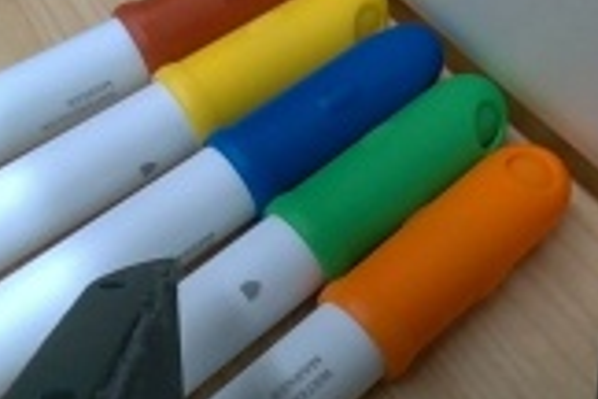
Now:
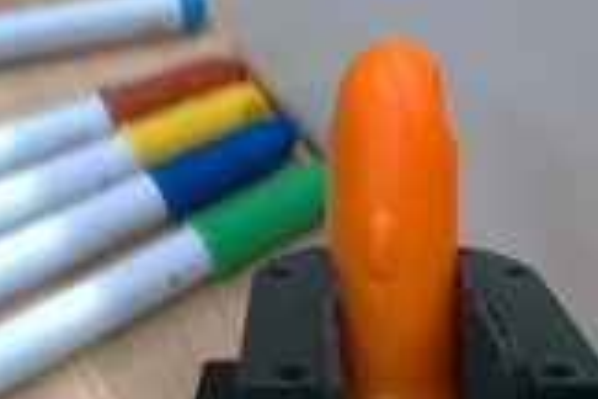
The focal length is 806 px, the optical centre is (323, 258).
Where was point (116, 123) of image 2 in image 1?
[153, 65]
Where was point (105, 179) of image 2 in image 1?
[148, 162]
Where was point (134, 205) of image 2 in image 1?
[200, 197]
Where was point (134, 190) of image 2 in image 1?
[197, 173]
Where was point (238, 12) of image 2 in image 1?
out of view
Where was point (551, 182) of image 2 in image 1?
out of view
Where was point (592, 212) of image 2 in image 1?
out of view
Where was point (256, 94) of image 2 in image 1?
out of view
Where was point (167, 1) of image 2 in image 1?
out of view
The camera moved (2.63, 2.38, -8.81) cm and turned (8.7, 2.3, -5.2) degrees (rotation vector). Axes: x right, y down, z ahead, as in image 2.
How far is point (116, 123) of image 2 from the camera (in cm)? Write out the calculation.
Match in image 1: (153, 65)
Lens distortion: small
With the camera's turn undone = (153, 65) rotated by (-8.7, -2.3, 5.2) degrees = (136, 174)
Parallax in y = 174 - 123 = 51 px
Pixels from centre = 174 - 258 = -84 px
Depth = (focal length * move down - pixels from centre * move ahead) / parallax = (806 * 2.38 - (-84) * (-8.81)) / 51 = (1918.28 - 740.04) / 51 = 1178.24 / 51 = 23.1 cm
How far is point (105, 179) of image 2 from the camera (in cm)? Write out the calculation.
Match in image 1: (148, 162)
Lens distortion: small
With the camera's turn undone = (148, 162) rotated by (-8.7, -2.3, 5.2) degrees = (119, 267)
Parallax in y = 267 - 179 = 88 px
Pixels from centre = 267 - 258 = 9 px
Depth = (focal length * move down - pixels from centre * move ahead) / parallax = (806 * 2.38 - 9 * (-8.81)) / 88 = (1918.28 - (-79.29)) / 88 = 1997.57 / 88 = 22.7 cm
